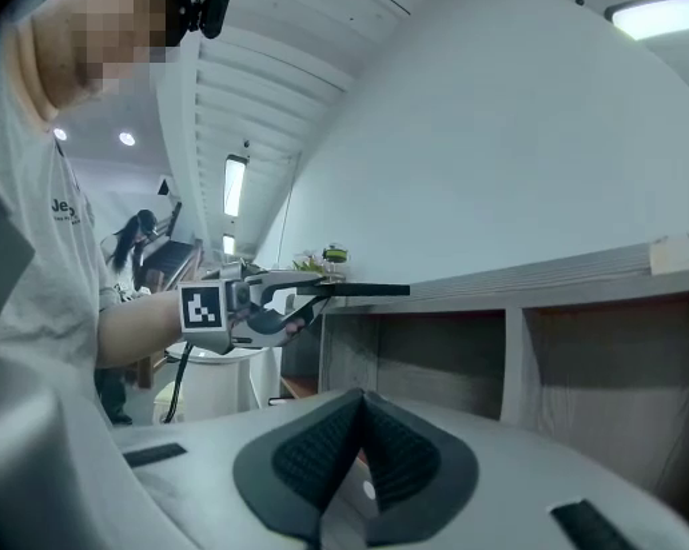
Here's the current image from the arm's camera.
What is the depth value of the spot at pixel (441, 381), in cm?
Roughly 26.8 centimeters.
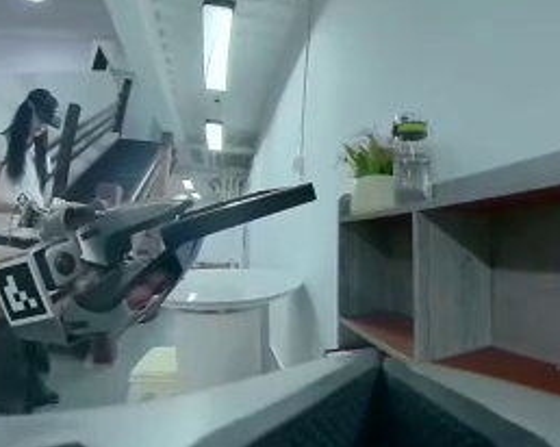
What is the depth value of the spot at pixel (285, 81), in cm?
Roughly 232.7 centimeters.
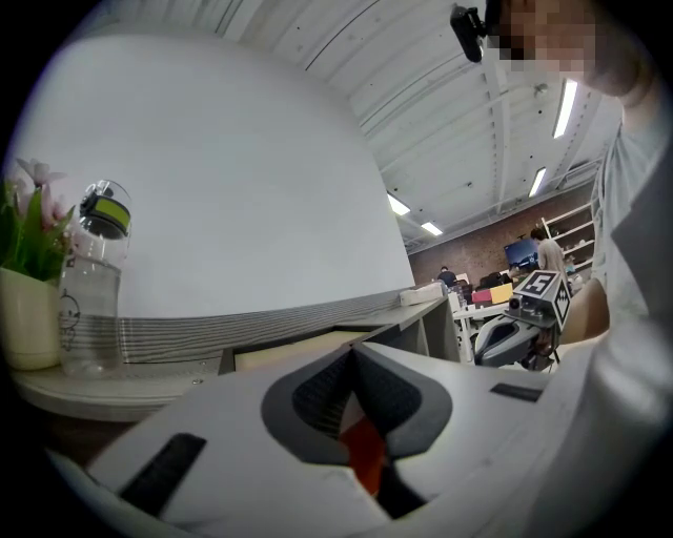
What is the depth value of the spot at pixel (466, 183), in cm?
Roughly 221.9 centimeters.
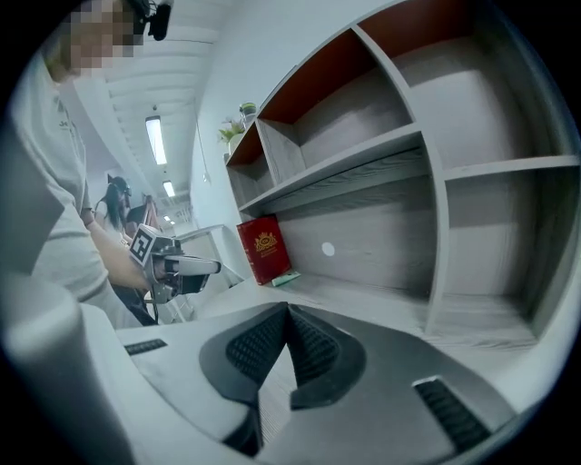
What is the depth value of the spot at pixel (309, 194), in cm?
Roughly 41.4 centimeters.
